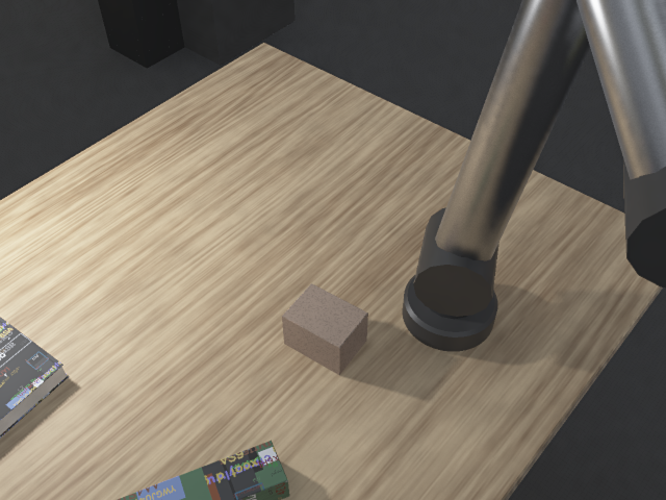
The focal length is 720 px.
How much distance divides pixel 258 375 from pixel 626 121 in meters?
0.470

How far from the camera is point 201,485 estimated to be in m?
0.670

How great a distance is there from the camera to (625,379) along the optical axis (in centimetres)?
167.8

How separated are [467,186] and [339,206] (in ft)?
1.062

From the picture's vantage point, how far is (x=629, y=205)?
48.9 cm

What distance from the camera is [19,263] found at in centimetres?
90.9

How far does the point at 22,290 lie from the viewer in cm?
87.9

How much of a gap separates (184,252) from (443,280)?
352mm

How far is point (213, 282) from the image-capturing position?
0.886 meters

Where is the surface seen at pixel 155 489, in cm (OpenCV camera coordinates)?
(-16.5, 22.3, 66.8)

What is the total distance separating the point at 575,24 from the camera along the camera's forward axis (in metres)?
0.532

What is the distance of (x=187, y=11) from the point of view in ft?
8.230

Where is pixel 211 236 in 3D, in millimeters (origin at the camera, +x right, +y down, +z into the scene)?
(-158, -17, 940)

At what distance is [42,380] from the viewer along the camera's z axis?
761 mm

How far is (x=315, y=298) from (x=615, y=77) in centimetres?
41.2

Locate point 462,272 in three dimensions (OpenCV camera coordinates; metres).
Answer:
(0.129, 0.022, 0.728)
